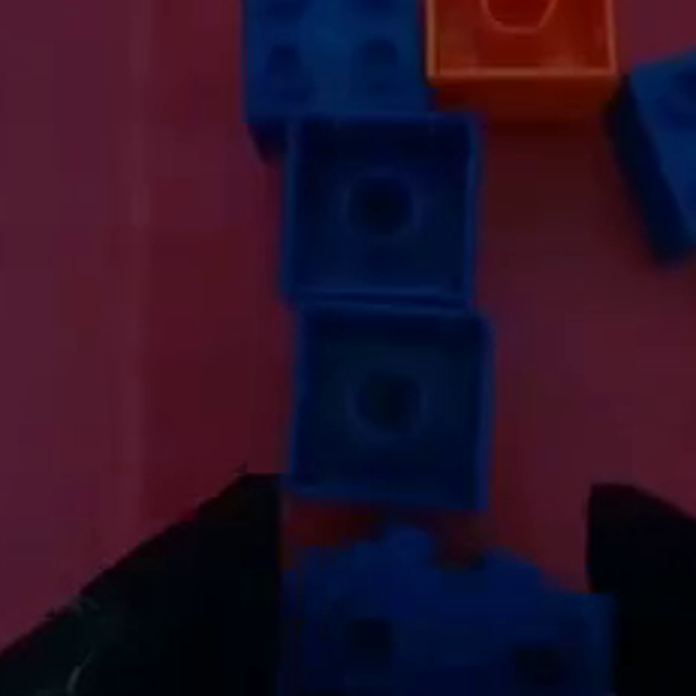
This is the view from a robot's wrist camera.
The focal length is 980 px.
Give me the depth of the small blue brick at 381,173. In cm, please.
It's roughly 16.8 cm from the lens.
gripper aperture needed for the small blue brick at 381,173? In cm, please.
roughly 3.1 cm
